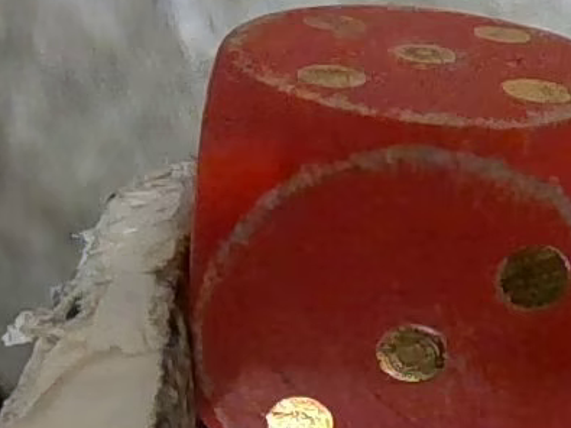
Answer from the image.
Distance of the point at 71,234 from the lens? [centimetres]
Roughly 49.5 cm.

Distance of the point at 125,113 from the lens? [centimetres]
Roughly 44.7 cm.

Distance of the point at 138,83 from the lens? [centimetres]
Roughly 43.7 cm.

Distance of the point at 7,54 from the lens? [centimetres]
Roughly 43.1 cm.

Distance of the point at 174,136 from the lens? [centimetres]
Roughly 45.4 cm.

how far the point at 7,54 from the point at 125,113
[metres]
Around 0.058 m.

